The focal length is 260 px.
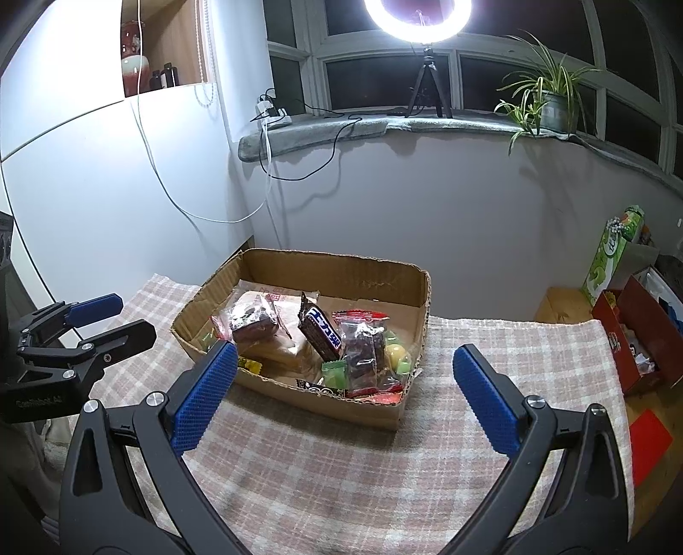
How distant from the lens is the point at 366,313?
0.824 ft

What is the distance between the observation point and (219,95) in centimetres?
57.6

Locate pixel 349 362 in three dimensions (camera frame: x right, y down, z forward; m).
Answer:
(0.006, 0.080, 0.219)

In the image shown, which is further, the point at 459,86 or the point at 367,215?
the point at 459,86

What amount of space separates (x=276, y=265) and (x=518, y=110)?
55.8 cm

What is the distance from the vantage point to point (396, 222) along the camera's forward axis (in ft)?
2.220

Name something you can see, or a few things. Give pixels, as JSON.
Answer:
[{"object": "red box", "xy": [635, 336]}, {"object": "green carton", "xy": [611, 256]}]

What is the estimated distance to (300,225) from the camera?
2.539 feet

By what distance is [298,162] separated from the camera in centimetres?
65.7

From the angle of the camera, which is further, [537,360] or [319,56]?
[319,56]

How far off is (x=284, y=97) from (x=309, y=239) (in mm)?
752

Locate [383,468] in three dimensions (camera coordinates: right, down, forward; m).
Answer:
(0.033, 0.166, 0.173)

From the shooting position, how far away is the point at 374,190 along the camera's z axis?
646 mm

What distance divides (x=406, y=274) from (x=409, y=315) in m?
0.049

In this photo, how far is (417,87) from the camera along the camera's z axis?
1.724 feet

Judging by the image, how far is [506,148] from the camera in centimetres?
47.7

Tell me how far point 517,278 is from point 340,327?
665 millimetres

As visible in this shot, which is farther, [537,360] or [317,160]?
[317,160]
